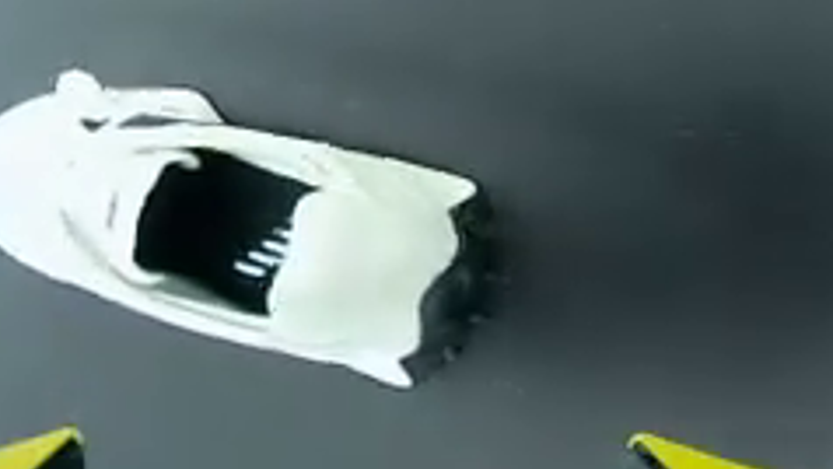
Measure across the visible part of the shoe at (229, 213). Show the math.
Physical size ~ 8.0 cm
Endpoints: (193, 331), (256, 131)
Size in pixels = sqrt((256 - 193)**2 + (331 - 131)**2) = 210 px
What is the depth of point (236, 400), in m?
0.350
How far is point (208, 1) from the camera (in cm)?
38.8
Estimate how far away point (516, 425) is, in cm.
29.2
